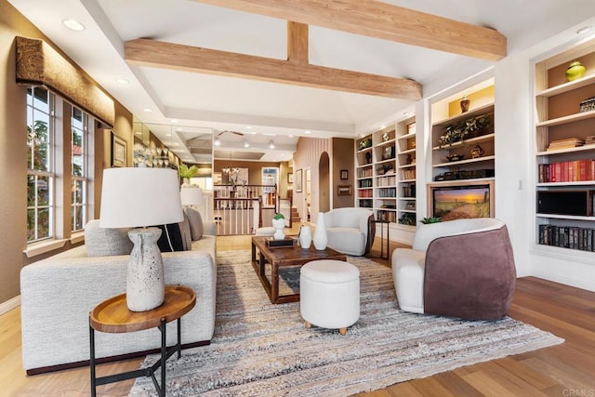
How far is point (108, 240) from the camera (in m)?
1.698
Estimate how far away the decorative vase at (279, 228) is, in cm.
315.7
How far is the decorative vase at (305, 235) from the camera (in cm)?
291.0
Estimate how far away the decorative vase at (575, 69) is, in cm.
299.6
